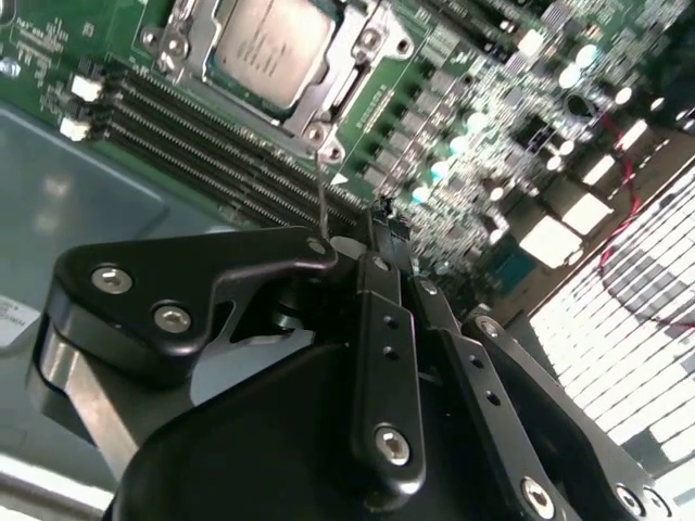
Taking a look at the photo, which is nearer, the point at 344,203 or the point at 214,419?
the point at 214,419

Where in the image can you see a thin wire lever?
(323, 195)

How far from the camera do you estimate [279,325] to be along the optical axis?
0.353ft

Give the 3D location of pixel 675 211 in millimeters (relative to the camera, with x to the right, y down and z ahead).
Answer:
(131, -19, 168)

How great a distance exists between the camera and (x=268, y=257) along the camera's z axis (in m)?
0.099

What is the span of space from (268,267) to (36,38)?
0.593 ft

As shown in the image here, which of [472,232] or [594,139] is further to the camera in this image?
[472,232]

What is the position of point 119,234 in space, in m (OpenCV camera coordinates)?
(-0.096, -0.010, 0.181)

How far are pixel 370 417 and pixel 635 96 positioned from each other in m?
0.196

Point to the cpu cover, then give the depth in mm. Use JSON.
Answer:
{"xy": [353, 67], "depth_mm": 185}

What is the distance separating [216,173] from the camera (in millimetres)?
213

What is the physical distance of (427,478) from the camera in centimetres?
6.8

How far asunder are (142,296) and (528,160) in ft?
0.614

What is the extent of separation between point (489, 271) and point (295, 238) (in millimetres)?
154

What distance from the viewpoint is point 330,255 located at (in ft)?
0.370

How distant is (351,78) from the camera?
0.186 m

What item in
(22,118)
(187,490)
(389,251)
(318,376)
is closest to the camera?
(187,490)

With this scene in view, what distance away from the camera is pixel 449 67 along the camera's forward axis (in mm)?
186

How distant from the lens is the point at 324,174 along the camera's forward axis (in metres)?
0.213
